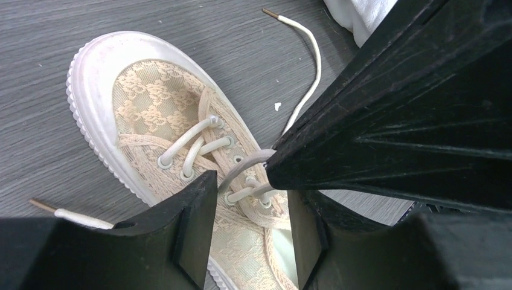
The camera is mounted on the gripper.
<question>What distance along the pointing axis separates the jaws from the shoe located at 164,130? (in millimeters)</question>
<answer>39 millimeters forward.</answer>
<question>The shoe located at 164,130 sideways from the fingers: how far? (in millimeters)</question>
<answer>It's 59 millimeters to the left.</answer>
